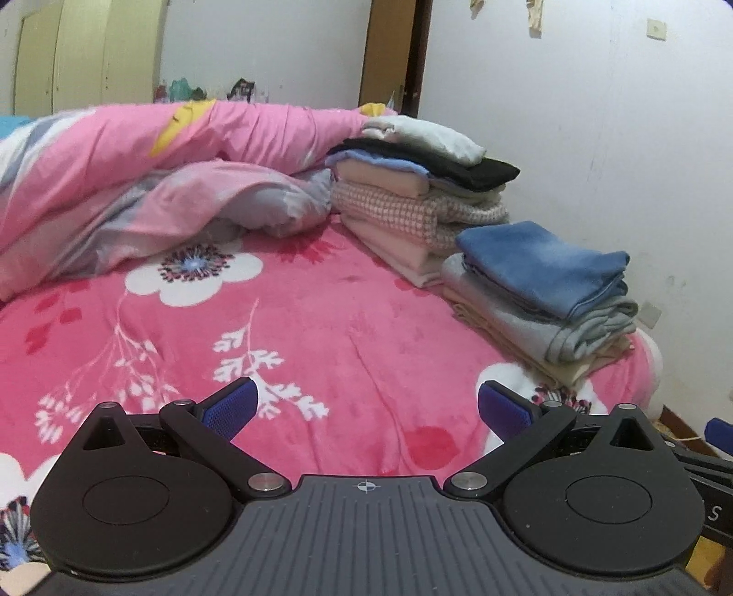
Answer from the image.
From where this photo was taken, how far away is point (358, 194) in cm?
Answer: around 62.1 centimetres
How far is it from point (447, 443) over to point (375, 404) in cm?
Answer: around 8.0 centimetres
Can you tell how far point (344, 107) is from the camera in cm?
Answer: around 248.6 centimetres
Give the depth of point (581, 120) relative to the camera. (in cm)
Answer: around 106.8 centimetres
